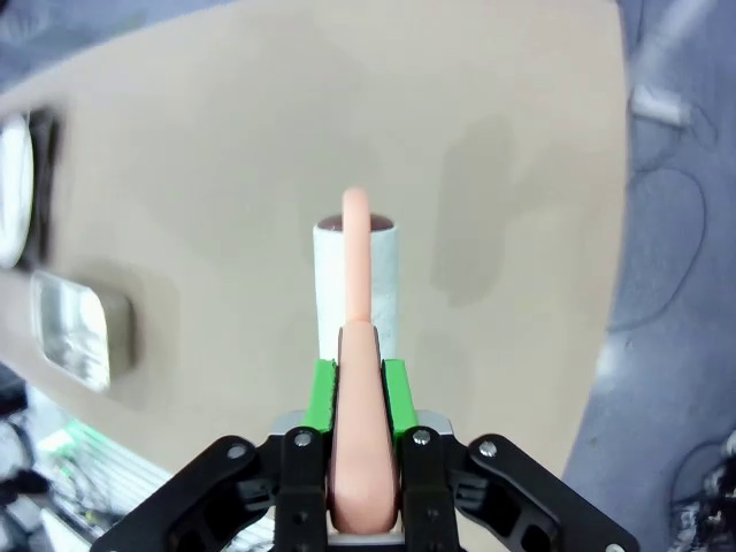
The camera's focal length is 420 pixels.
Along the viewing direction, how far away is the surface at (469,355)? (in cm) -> about 35.7 cm
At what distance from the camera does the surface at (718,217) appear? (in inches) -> about 36.1 in
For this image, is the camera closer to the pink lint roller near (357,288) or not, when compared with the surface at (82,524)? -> yes
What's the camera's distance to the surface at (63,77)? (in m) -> about 0.484 m
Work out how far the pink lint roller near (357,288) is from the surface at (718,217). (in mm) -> about 1294 mm
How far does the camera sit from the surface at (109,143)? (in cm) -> about 45.5 cm
